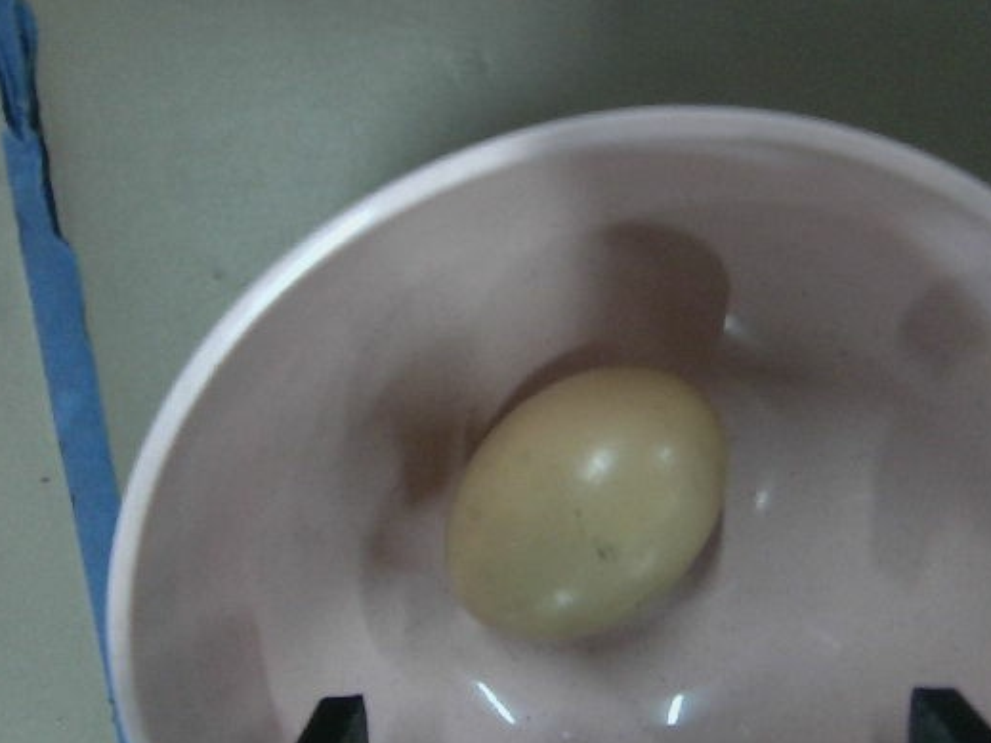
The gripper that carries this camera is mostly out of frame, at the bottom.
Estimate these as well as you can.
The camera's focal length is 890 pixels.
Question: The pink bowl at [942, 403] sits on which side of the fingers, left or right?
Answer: Right

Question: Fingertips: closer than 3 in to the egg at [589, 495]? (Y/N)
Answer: Y

